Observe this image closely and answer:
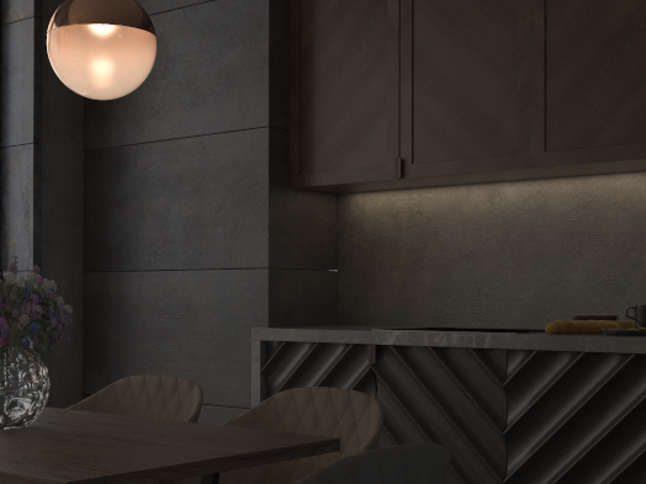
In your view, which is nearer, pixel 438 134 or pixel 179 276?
pixel 438 134

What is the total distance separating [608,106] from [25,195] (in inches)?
106

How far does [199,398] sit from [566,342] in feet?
4.16

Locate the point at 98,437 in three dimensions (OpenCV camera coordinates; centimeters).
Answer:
(-49, 43, 235)

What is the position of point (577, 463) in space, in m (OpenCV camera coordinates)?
(0.84, 0.73, 3.62)

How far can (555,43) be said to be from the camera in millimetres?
4017

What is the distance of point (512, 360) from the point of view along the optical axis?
3.82 m

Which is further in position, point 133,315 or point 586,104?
point 133,315

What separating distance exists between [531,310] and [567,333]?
1.81ft

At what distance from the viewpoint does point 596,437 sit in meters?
3.61

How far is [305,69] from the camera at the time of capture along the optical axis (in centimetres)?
471

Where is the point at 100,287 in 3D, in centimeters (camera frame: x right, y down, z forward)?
(-108, 22, 524)

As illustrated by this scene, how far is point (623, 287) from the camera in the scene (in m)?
4.18

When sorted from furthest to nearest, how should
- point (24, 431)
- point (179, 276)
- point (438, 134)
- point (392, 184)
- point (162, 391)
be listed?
1. point (179, 276)
2. point (392, 184)
3. point (438, 134)
4. point (162, 391)
5. point (24, 431)

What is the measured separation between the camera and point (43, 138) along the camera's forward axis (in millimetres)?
5151

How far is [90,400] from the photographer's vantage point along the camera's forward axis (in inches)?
133

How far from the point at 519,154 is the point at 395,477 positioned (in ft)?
8.13

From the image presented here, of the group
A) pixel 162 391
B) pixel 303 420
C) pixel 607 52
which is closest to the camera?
pixel 303 420

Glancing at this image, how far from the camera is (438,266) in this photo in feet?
15.3

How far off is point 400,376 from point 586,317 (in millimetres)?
706

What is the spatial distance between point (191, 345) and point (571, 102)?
77.4 inches

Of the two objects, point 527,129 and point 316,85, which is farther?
point 316,85

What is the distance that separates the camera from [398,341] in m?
4.06
